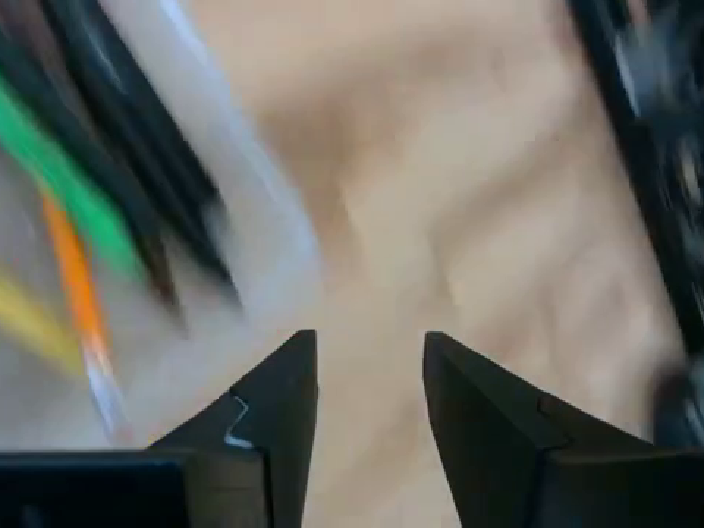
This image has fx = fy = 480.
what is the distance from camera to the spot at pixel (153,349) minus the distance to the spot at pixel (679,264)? Around -33.8cm
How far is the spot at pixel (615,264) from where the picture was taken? Around 48.4cm
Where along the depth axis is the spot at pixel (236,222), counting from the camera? Around 22.9cm
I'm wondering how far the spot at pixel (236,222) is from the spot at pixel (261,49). Around 9.9cm
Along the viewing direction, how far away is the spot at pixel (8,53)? Around 15.5cm
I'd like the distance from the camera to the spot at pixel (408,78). Around 32.5cm
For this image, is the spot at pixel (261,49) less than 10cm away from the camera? No
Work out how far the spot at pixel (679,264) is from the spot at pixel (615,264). Around 10.8cm
